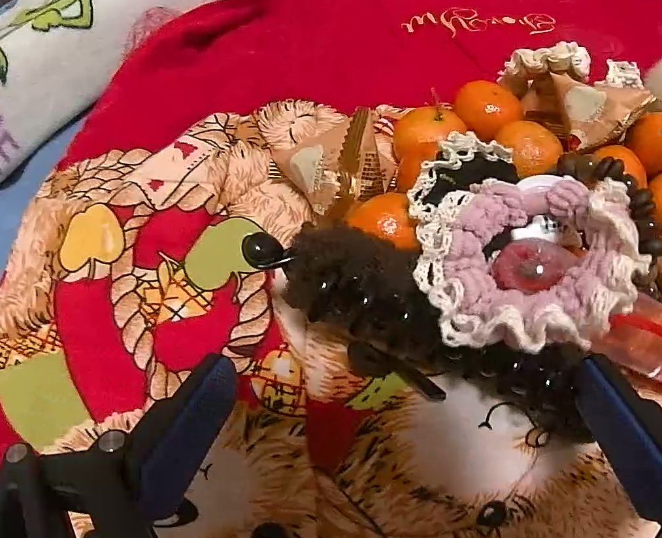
<question>What depth would a depth sensor at the camera report for the purple-and-white scrunchie at (529, 267), in centimeters? Leave out the unit.</question>
<answer>10.0</answer>
<question>Estimate the camera's range to the spot at pixel (639, 19). Use centimeters. Leave out the unit.</question>
<answer>31.7</answer>
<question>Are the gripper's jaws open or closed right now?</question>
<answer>The jaws are wide open.</answer>
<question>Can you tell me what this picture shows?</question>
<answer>A gripper's two dark jaws reach over a red fabric printed with cartoon bears, where small oranges, shiny brown wrapped packets, a fuzzy dark brown hair clip and crocheted scrunchies are piled together.</answer>
